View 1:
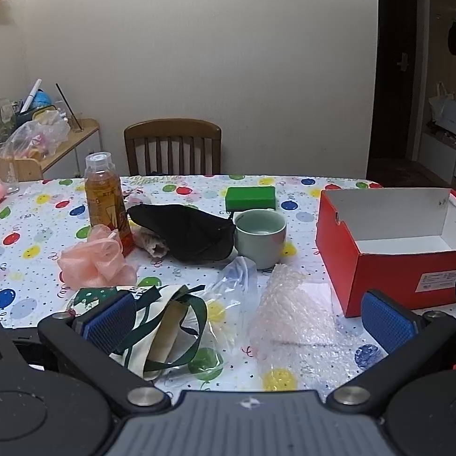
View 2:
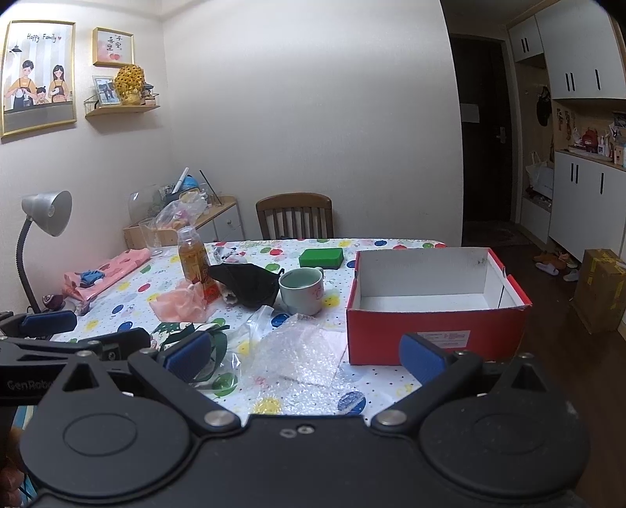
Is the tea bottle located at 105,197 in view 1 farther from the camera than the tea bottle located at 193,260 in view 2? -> no
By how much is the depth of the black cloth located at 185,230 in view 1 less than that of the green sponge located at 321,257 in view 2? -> 14 cm
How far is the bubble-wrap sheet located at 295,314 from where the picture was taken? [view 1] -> 45 cm
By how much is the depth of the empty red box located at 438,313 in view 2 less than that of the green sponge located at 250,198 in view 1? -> 38 cm
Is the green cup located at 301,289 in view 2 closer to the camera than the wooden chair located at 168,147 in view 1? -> yes
